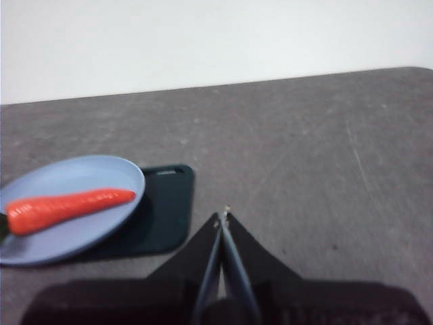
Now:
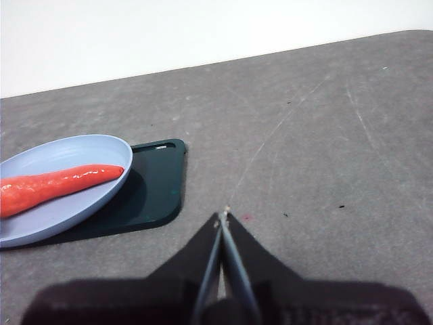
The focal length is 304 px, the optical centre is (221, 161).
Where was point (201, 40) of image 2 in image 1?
[211, 63]
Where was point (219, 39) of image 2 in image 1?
[228, 63]
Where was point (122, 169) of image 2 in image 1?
[135, 195]
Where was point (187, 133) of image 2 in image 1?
[195, 158]
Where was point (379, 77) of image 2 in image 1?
[378, 116]
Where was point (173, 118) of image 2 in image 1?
[182, 141]
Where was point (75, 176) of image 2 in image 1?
[90, 199]
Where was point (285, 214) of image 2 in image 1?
[284, 251]
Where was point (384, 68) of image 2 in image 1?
[383, 107]
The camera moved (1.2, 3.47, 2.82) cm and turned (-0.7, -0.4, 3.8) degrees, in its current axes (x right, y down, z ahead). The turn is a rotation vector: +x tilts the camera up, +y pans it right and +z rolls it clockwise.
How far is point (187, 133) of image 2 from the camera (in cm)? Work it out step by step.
In image 1: (195, 158)
Lens distortion: small
With the camera's turn undone = (195, 158) rotated by (0.7, 0.4, -3.8) degrees = (197, 156)
Disparity in y = 156 - 133 = 23 px
Pixels from centre = 156 - 161 = -5 px
Depth = (focal length * move down - pixels from centre * move ahead) / disparity = (304 * 3.47 - (-5) * 2.82) / 23 = (1054.88 - (-14.1)) / 23 = 1068.98 / 23 = 46.5 cm
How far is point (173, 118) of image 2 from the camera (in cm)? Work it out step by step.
In image 1: (182, 141)
Lens distortion: small
With the camera's turn undone = (182, 141) rotated by (0.7, 0.4, -3.8) degrees = (183, 140)
Disparity in y = 140 - 118 = 22 px
Pixels from centre = 140 - 161 = -21 px
Depth = (focal length * move down - pixels from centre * move ahead) / disparity = (304 * 3.47 - (-21) * 2.82) / 22 = (1054.88 - (-59.22)) / 22 = 1114.1 / 22 = 50.6 cm
